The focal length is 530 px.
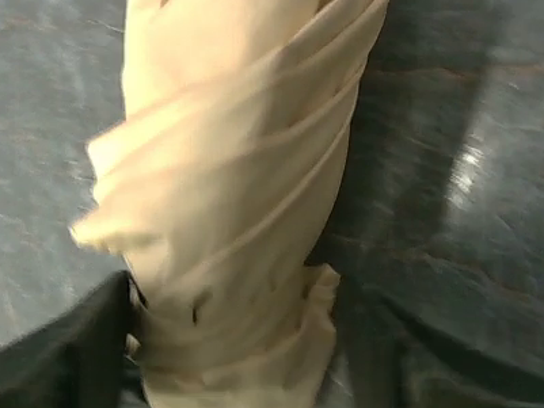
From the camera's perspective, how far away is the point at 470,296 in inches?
5.36

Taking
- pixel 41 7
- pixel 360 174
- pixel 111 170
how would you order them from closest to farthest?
pixel 111 170 → pixel 360 174 → pixel 41 7

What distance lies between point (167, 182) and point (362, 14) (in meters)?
0.06

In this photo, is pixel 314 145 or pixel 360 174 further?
pixel 360 174

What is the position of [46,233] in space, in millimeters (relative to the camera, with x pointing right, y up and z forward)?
(-123, -16, 283)

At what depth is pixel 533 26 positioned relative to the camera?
12.0 centimetres

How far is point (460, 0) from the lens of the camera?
12.9cm

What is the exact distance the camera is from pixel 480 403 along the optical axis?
62 mm

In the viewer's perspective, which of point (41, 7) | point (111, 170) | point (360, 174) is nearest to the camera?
point (111, 170)

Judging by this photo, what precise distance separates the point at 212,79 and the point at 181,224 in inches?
1.21

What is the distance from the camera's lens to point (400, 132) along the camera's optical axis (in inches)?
5.62

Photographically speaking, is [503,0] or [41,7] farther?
[41,7]

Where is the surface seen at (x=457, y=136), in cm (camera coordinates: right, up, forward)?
(4.6, 1.7, 13.3)

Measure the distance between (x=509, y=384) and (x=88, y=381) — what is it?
6.9 centimetres

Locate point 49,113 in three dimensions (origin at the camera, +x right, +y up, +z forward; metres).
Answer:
(-0.112, 0.046, 0.264)

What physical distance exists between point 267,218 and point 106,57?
144 mm

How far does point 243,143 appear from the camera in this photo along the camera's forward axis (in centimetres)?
10.9

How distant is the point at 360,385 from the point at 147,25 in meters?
0.09

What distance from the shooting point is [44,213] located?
11.08 inches

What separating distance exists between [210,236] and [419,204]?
5.9 centimetres

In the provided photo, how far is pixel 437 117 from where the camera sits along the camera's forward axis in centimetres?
13.6

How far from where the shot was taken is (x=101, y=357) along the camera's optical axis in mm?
102

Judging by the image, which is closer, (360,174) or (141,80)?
(141,80)
